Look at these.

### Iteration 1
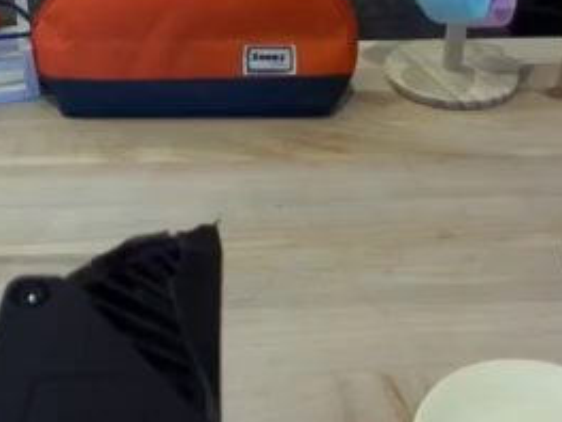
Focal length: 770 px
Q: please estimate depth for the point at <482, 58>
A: The camera is 62.2 centimeters from the point at <482, 58>.

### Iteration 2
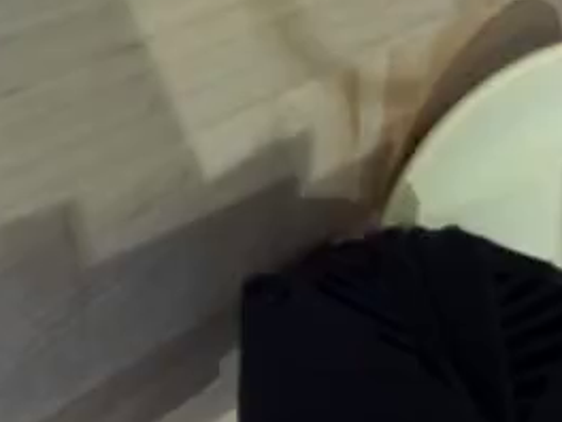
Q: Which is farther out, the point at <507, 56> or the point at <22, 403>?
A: My answer is the point at <507, 56>.

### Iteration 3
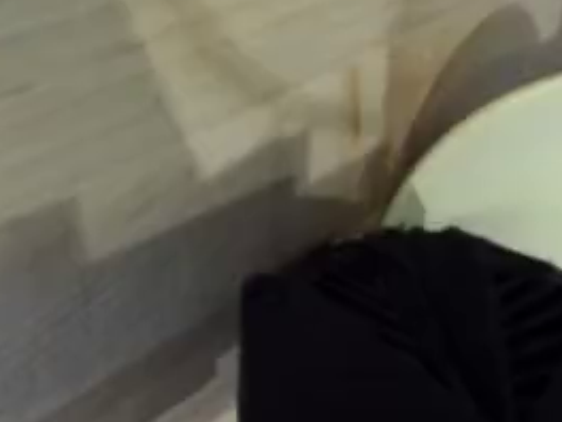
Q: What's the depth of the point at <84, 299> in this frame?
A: Maybe 13.4 centimeters.
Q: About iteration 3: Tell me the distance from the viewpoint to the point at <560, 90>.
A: The depth is 19.8 centimeters.
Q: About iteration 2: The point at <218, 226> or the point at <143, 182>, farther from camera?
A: The point at <218, 226>, I'd say.

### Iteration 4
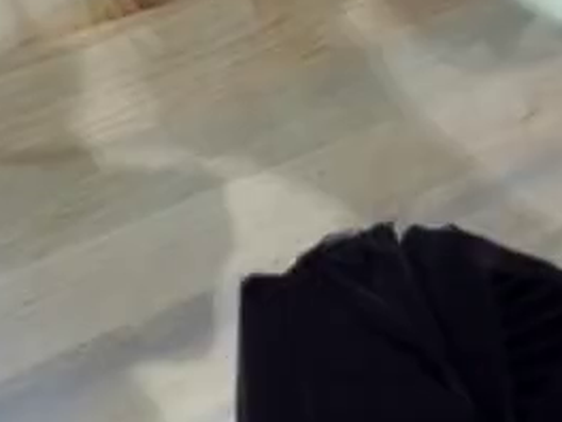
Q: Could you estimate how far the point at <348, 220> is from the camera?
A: That's 41.9 centimeters.
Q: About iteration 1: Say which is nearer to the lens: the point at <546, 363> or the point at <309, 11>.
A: Going with the point at <546, 363>.
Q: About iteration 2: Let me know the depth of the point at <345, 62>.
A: Somewhere near 16.5 centimeters.
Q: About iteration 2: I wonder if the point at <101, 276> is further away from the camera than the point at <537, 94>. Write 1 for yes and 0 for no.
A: 0
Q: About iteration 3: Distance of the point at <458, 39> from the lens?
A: 20.0 centimeters.
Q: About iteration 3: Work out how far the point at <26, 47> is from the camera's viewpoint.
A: About 10.5 centimeters from the camera.
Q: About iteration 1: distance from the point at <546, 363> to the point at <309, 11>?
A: Roughly 27.9 centimeters.
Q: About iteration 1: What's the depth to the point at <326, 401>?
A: Roughly 36.6 centimeters from the viewpoint.
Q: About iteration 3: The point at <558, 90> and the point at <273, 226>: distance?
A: My estimate is 8.3 centimeters.
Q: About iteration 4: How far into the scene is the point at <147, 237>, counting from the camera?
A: The depth is 36.9 centimeters.
